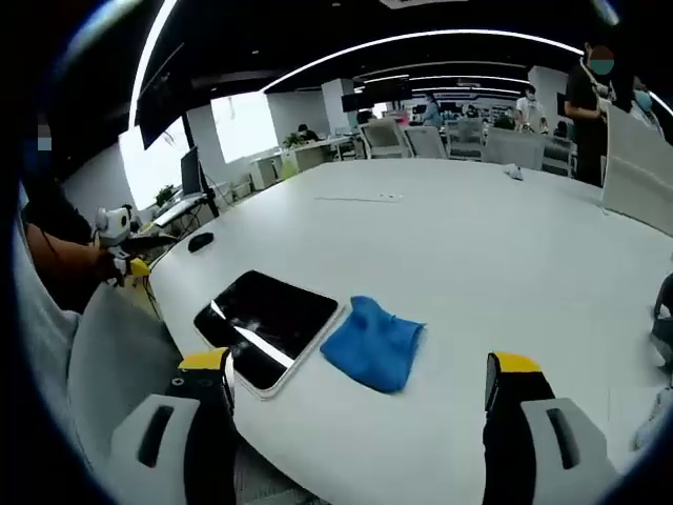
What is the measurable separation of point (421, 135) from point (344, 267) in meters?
1.813

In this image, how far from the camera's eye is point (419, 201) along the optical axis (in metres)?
0.539

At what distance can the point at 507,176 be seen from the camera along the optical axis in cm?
65.1

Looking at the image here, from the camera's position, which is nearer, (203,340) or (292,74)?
(203,340)

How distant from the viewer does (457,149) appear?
2.191 m

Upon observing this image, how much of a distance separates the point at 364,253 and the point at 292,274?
12.8 centimetres

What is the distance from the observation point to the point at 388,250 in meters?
0.375

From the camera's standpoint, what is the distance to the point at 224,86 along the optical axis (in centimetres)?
342.7

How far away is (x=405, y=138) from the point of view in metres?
1.794

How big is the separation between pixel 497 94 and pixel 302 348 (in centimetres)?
583.5

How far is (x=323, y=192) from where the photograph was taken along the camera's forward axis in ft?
2.442

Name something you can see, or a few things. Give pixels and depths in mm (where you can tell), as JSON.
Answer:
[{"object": "cloth", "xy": [373, 342], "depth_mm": 217}, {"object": "mirror", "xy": [268, 321]}]

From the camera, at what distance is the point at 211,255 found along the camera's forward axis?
20.16 inches

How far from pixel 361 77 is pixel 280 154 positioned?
3375mm

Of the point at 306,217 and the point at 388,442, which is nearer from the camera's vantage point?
the point at 388,442

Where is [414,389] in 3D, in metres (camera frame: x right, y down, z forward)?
(0.064, 0.127, 0.175)

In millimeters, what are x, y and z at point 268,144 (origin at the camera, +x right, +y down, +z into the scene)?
(-1968, -2774, 4777)

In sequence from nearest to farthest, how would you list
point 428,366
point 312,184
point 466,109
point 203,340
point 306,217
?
1. point 428,366
2. point 203,340
3. point 306,217
4. point 312,184
5. point 466,109
